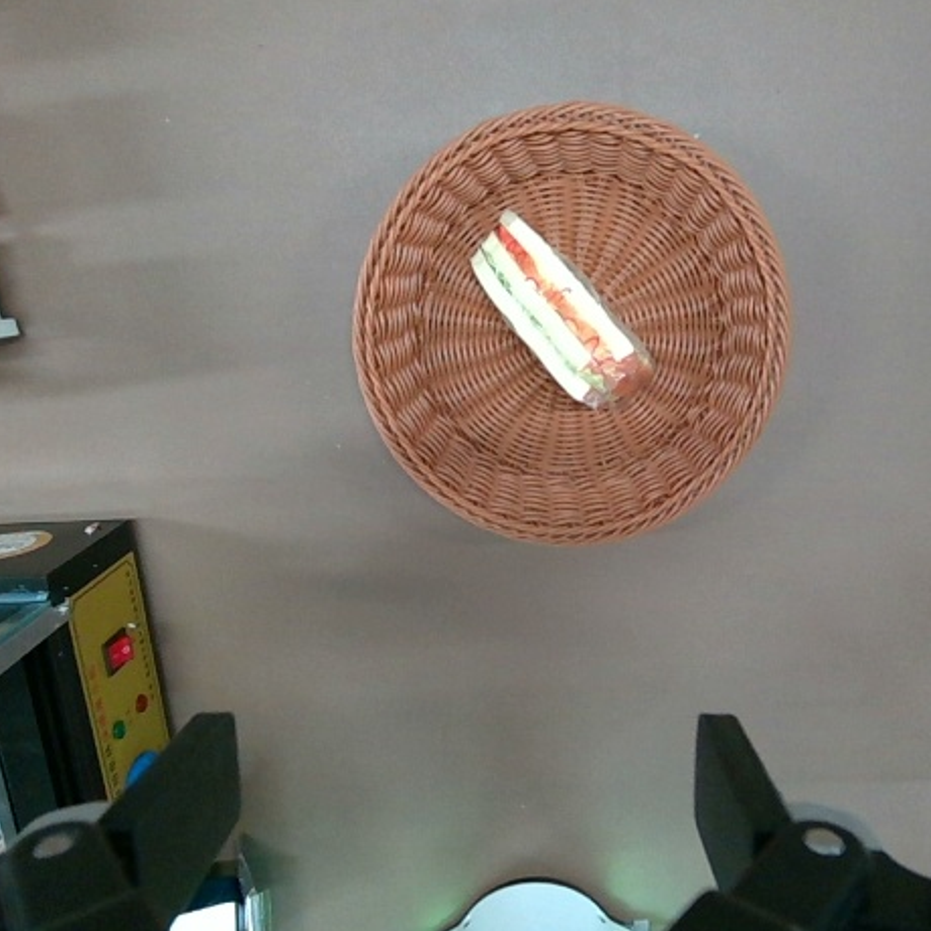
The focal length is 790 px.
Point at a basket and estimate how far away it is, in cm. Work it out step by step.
Position in the image: (426, 405)
Endpoints: (571, 104), (571, 543)
Size in the image = 543 - 104 = 439 px
Actual size ≈ 29.1 cm
Distance from the camera = focal length × actual size / size in the image = 790 × 29.1 / 439 = 52.4 cm
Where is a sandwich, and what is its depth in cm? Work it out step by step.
Position in the image: (561, 336)
Endpoints: (523, 339), (587, 284)
Size in the image = √((587 - 523)² + (339 - 284)²) = 84 px
Actual size ≈ 5.2 cm
Distance from the camera = focal length × actual size / size in the image = 790 × 5.2 / 84 = 48.9 cm
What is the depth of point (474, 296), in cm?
56.4
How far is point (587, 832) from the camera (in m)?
0.699
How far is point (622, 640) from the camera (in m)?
0.649
